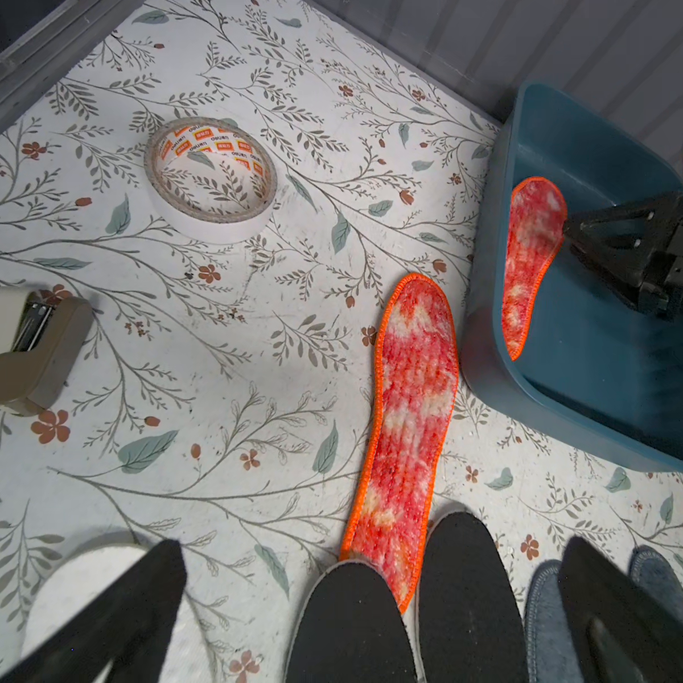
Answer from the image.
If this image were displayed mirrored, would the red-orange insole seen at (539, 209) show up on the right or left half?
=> Left.
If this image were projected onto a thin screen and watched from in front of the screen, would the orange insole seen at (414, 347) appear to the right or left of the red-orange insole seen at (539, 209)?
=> Left.
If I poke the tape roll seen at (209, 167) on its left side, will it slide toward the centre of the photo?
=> Yes.
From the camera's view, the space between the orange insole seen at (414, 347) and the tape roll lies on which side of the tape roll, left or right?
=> Right.
